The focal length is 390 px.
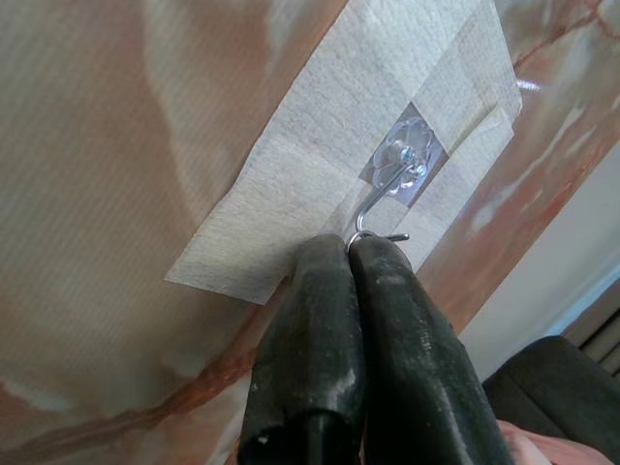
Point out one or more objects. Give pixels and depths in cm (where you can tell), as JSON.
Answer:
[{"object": "thin key ring", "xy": [351, 240]}, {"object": "hook", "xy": [394, 179], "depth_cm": 11.2}]

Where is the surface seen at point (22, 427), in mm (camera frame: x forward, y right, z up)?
(82, -61, -42)

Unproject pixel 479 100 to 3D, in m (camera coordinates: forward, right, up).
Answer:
(0.116, 0.051, 0.038)

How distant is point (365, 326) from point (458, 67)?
2.91 inches

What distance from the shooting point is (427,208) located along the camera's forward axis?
0.435ft

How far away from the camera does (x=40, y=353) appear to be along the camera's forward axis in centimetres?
7.4

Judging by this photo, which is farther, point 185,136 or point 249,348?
point 249,348

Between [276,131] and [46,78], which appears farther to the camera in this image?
[276,131]

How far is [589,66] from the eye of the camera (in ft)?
0.50

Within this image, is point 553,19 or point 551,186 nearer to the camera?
point 553,19

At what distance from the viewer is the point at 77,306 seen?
74 mm

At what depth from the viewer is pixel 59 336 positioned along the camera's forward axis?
0.07 meters

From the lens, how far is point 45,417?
0.08 m

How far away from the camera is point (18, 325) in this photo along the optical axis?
69mm

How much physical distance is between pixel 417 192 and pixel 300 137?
53 mm

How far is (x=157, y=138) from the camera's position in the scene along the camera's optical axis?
0.07 meters

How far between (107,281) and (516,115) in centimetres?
13.6

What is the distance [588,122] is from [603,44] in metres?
0.05
